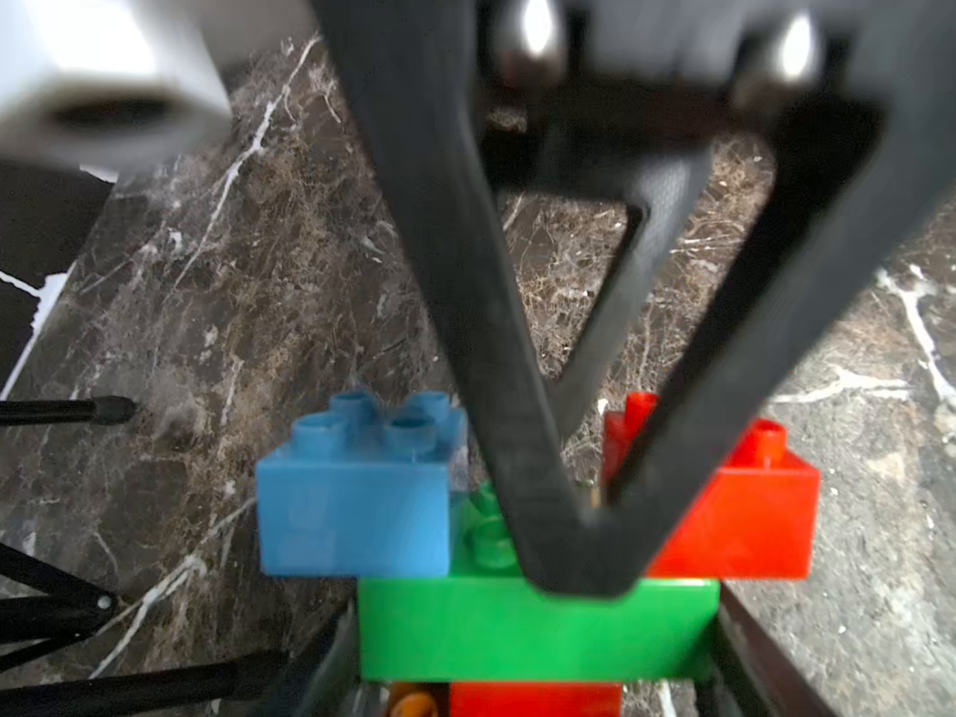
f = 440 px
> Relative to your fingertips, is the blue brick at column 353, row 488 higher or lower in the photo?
Higher
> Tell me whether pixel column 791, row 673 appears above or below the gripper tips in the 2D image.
Below
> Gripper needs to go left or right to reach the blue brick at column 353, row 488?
left
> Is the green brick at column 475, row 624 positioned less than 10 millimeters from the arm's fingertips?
No
